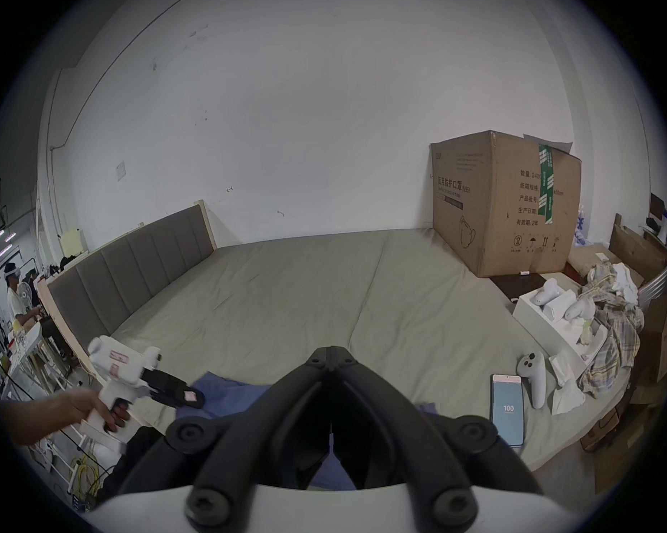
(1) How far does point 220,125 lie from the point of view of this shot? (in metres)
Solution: 0.982 m
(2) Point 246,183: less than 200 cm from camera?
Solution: yes
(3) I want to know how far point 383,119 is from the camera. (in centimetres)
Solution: 90.6 cm
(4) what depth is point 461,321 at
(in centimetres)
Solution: 45.3 cm
